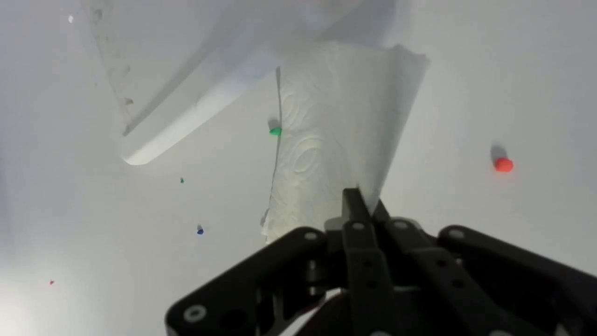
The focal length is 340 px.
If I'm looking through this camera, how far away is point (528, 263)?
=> Maybe 10.3 centimeters.
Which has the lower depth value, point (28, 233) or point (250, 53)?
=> Point (250, 53) is closer to the camera.
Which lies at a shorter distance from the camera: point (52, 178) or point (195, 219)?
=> It's point (195, 219).
